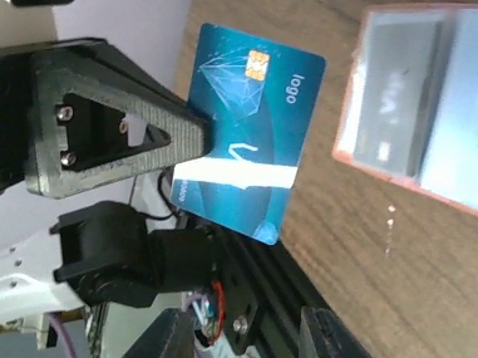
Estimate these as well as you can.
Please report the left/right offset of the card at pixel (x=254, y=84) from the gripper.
0.3 cm to the right.
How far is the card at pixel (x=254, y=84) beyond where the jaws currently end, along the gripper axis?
11.6 cm.
